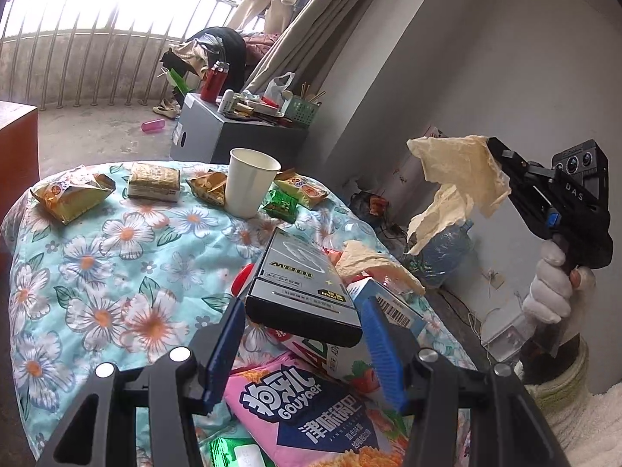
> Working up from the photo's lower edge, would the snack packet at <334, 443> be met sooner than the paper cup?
yes
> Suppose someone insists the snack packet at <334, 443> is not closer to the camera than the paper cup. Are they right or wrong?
wrong
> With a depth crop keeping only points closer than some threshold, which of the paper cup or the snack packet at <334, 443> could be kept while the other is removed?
the snack packet
